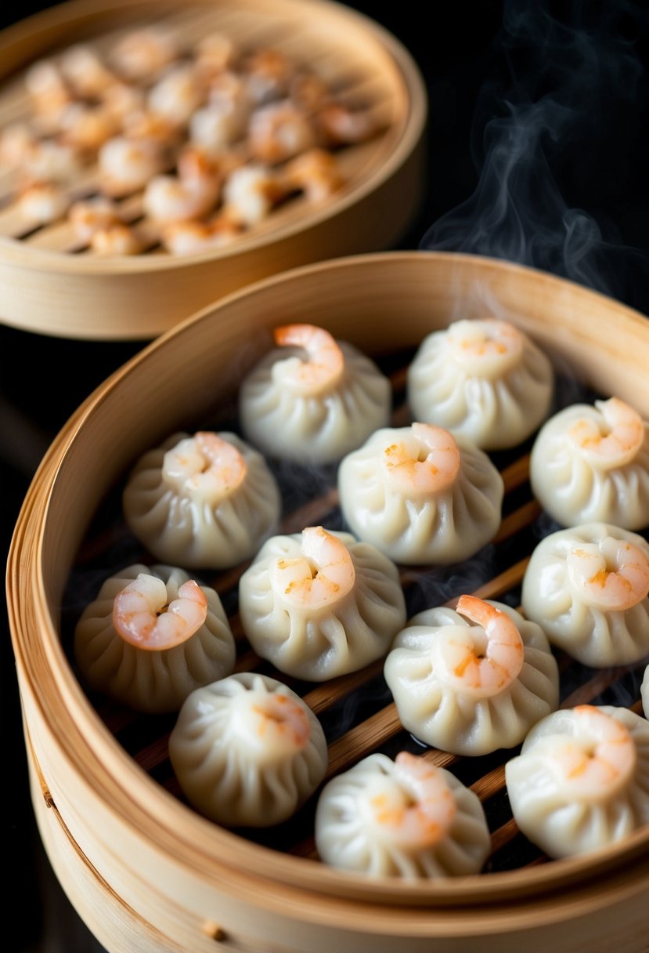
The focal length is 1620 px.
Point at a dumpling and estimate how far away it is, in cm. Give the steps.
Location: (401, 820)
Endpoints: (317, 808), (488, 833)
Size in pixels = sqrt((488 - 317)^2 + (833 - 808)^2) = 173 px
Actual size: about 4.7 cm
Distance = focal length * actual size / size in pixels = 1620 * 4.7 / 173 = 44.0 cm
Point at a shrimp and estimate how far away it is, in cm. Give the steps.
Location: (481, 649)
Endpoints: (481, 697), (482, 599)
Size in pixels = sqrt((482 - 481)^2 + (697 - 599)^2) = 98 px
Actual size: about 2.8 cm
Distance = focal length * actual size / size in pixels = 1620 * 2.8 / 98 = 46.3 cm
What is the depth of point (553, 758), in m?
0.450
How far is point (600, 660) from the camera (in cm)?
50.1
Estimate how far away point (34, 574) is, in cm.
47.6
